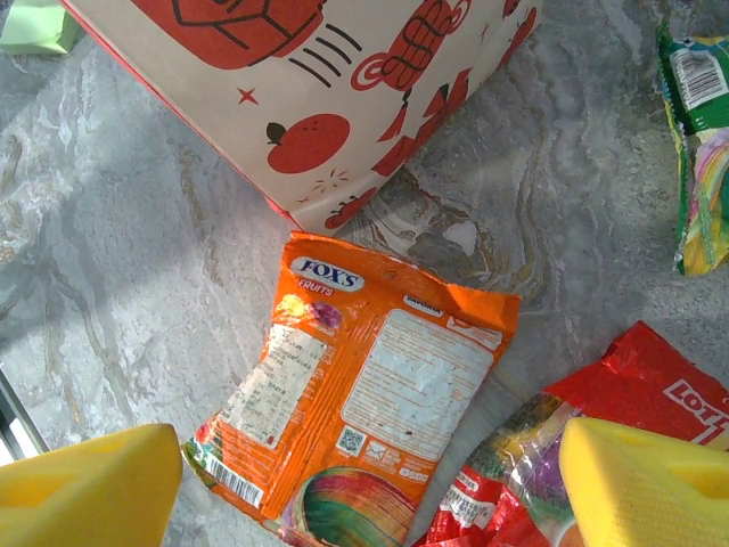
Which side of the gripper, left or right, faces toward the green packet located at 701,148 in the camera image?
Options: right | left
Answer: right
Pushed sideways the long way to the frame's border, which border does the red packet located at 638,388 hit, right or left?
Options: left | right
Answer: left
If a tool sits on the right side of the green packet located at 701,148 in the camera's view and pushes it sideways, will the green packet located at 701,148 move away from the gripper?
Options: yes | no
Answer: no
